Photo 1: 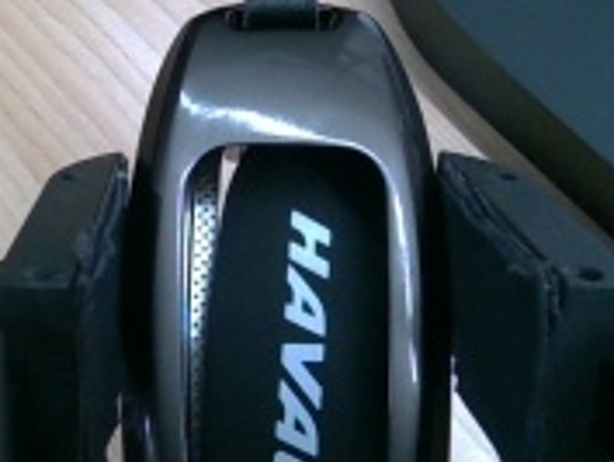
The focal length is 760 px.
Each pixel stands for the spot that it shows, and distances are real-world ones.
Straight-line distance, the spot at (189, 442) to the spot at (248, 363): one centimetre.
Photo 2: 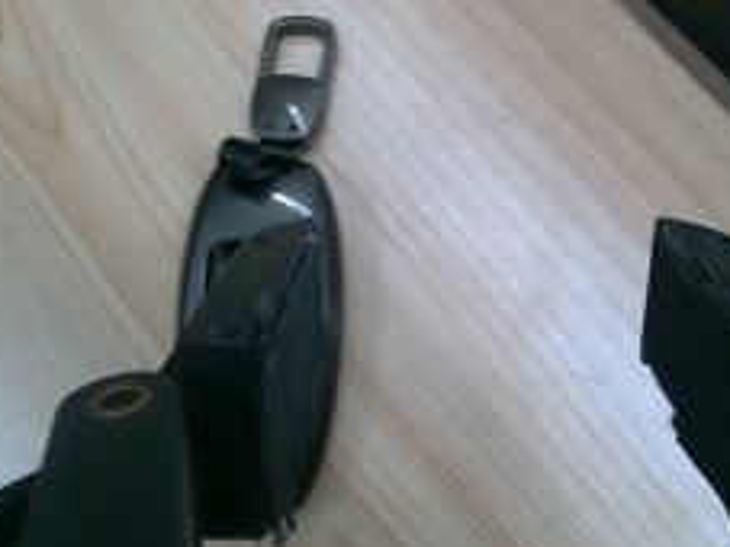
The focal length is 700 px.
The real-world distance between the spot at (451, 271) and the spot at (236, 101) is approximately eight centimetres.
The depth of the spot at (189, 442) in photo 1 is nine centimetres.
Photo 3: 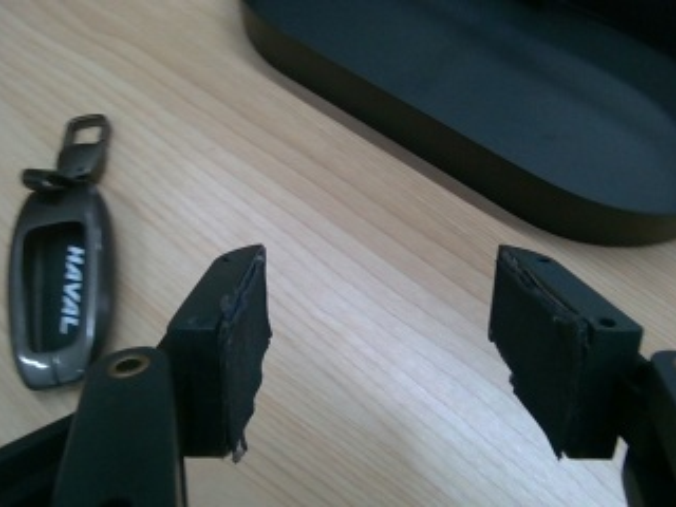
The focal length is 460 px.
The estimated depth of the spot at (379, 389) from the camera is eighteen centimetres.
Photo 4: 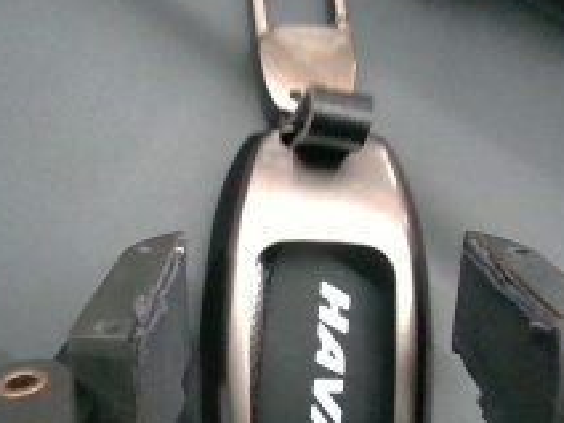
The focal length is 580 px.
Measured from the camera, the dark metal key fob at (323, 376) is nine centimetres away.
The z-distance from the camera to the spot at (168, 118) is thirteen centimetres.
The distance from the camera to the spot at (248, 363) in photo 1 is nine centimetres.
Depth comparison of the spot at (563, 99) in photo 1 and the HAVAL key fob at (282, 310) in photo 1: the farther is the spot at (563, 99) in photo 1.
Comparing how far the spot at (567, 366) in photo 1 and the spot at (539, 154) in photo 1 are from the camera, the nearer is the spot at (567, 366) in photo 1.
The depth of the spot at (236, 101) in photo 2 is twenty-one centimetres.
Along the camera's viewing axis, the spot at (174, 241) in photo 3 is twenty-one centimetres out.
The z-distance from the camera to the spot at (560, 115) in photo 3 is twenty-four centimetres.
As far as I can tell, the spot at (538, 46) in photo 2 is twenty centimetres from the camera.
